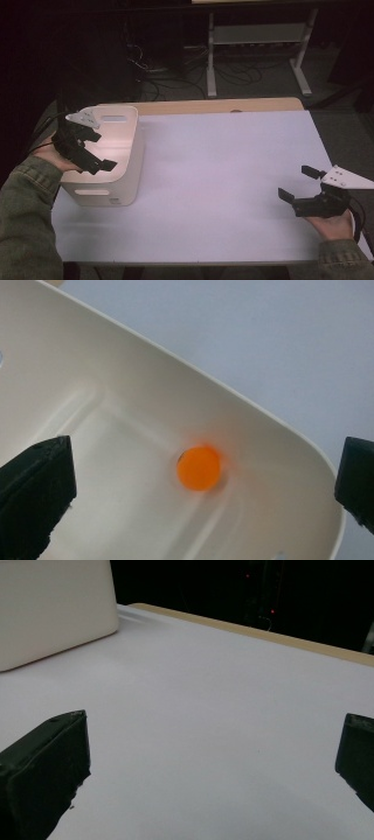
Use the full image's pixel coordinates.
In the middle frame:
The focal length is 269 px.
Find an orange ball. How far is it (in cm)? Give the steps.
Position in the image: (199, 467)
Endpoints: (176, 468), (220, 468)
Apparent size = 220 − 176 = 44 px
Physical size ≈ 4.0 cm
Distance = focal length × physical size ÷ apparent size = 269 × 4.0 ÷ 44 = 24.5 cm
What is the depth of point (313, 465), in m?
0.132
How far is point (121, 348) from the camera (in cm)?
17.7
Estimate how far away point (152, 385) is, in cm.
20.9
